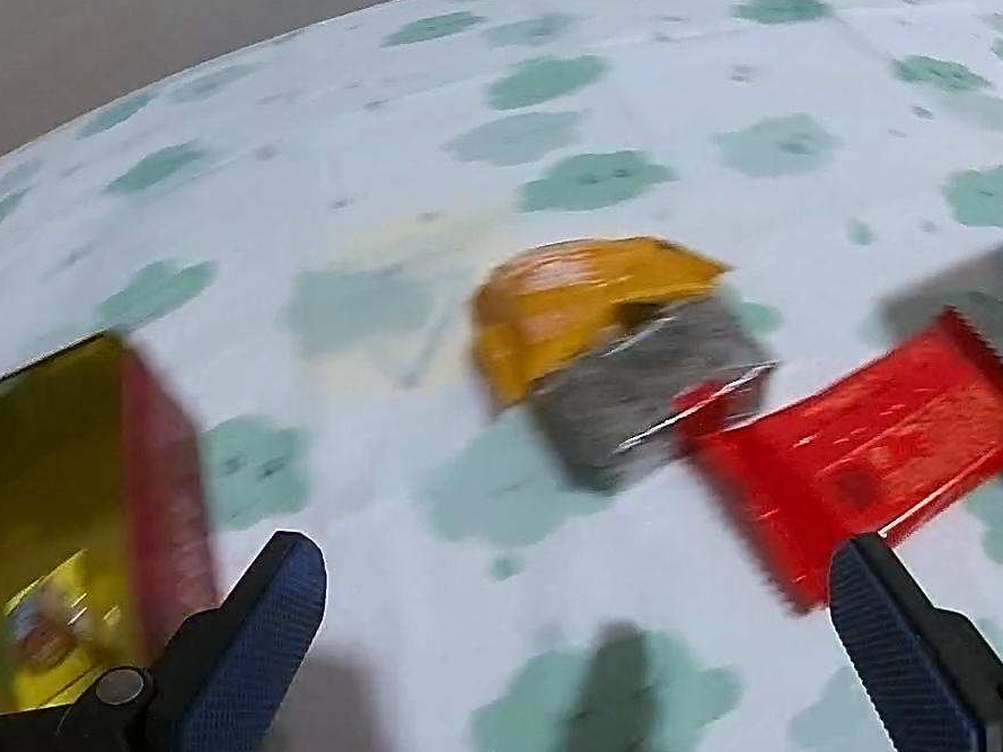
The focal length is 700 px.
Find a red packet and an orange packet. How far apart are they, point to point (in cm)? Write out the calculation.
Red packet: pixel (874, 453), depth ≈ 19.0 cm
Orange packet: pixel (581, 295), depth ≈ 21.6 cm
Offset in the image plane ≈ 9.8 cm
Depth offset = 21.6 − 19.0 = 2.6 cm
Straight-line distance = √(offset in the image plane² + depth offset²) = √(9.8² + 2.6²) = 10.1 cm
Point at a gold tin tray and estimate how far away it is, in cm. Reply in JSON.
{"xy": [152, 442], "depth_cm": 18.1}
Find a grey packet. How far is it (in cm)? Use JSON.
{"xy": [649, 396], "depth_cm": 19.3}
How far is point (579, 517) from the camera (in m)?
0.200
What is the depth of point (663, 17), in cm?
40.6
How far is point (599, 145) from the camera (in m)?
0.317
